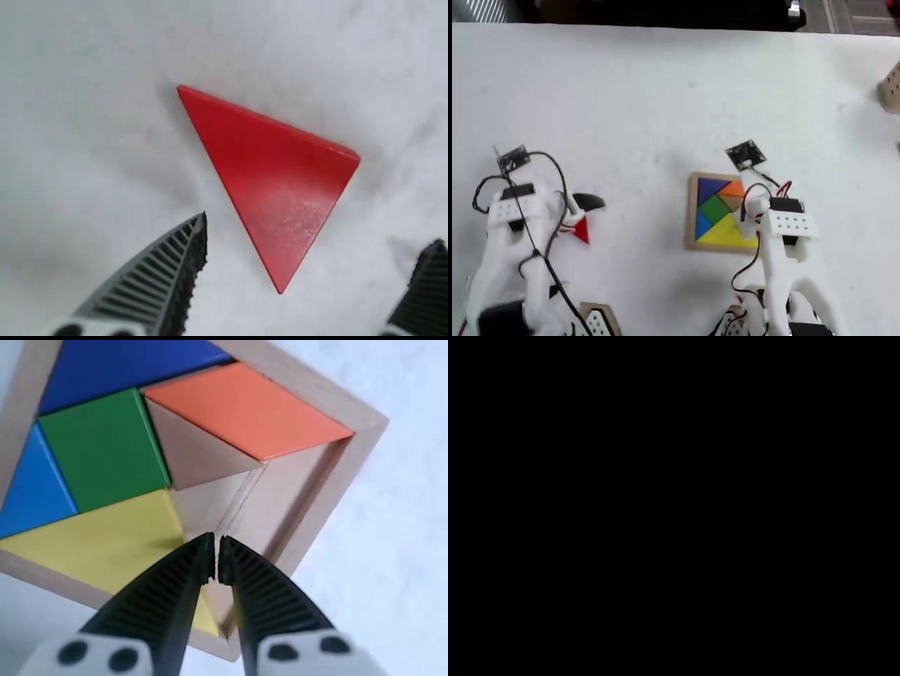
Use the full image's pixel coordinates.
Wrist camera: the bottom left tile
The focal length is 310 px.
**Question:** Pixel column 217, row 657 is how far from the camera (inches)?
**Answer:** 5.9

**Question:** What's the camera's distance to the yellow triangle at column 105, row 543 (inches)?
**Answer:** 5.0

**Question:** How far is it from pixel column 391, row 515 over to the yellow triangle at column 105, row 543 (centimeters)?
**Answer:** 12.1

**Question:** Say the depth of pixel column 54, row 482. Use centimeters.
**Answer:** 11.7

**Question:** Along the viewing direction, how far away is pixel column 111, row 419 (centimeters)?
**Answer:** 11.1

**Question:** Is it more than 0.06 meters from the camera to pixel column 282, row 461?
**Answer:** Yes.

